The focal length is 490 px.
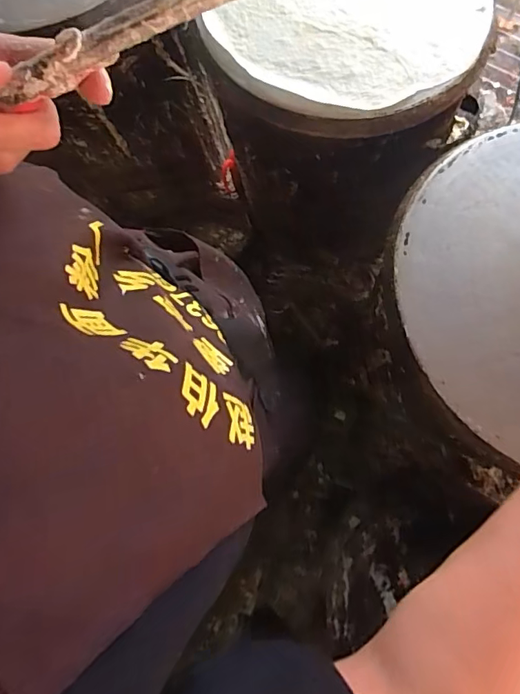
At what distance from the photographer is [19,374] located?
0.753ft

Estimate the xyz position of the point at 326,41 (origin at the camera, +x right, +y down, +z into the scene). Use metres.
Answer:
(0.081, -0.371, 0.513)

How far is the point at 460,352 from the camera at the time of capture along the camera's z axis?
47.4cm

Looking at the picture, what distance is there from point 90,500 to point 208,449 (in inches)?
2.77

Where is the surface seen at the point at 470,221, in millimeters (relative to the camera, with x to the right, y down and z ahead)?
(226, -140, 480)

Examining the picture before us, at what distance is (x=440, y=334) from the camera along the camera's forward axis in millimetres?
480

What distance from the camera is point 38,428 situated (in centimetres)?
22.7

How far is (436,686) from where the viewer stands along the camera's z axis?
31.3cm

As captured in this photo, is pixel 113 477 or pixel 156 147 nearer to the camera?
pixel 113 477

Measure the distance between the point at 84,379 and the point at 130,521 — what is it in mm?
65

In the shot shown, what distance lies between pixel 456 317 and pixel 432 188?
0.14 meters

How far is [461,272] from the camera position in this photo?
47.8 cm

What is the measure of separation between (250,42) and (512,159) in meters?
0.34

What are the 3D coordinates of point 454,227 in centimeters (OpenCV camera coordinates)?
(21.0, -13.3, 48.3)

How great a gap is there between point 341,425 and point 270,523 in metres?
0.29

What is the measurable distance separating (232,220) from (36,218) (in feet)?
3.06

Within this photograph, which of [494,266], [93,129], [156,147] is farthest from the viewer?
[156,147]

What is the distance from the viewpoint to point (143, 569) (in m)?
0.24

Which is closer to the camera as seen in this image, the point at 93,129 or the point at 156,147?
the point at 93,129

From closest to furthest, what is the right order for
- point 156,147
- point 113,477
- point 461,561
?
point 113,477, point 461,561, point 156,147

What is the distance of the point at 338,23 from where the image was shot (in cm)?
51.3

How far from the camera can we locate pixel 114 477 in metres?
0.24

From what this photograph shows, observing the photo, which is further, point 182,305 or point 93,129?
point 93,129
